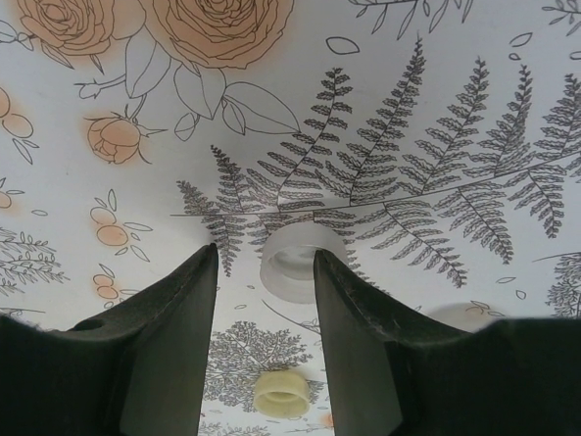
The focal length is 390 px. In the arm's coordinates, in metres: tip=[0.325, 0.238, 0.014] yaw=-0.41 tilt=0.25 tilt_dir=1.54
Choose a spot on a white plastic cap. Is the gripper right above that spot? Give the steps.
White plastic cap: at (292, 245)
Where the gripper would land: (264, 254)
Error right in the picture ≈ 0.011 m
Error up in the picture ≈ 0.008 m
Picture right, in the arm's axes = (cos(yaw), sin(yaw)) = (cos(-0.41), sin(-0.41)) = (0.917, -0.399)
Picture up, in the arm's axes = (-sin(yaw), cos(yaw)) = (0.399, 0.917)
Move = error right × picture right + error up × picture up = 0.011 × (0.917, -0.399) + 0.008 × (0.399, 0.917) = (0.013, 0.003) m
New position = tip + move = (0.325, 0.238) + (0.013, 0.003) = (0.338, 0.241) m
Length of the move = √(0.013² + 0.003²) = 0.013 m
Lined up (within 0.02 m)? 0.013 < 0.02, so yes
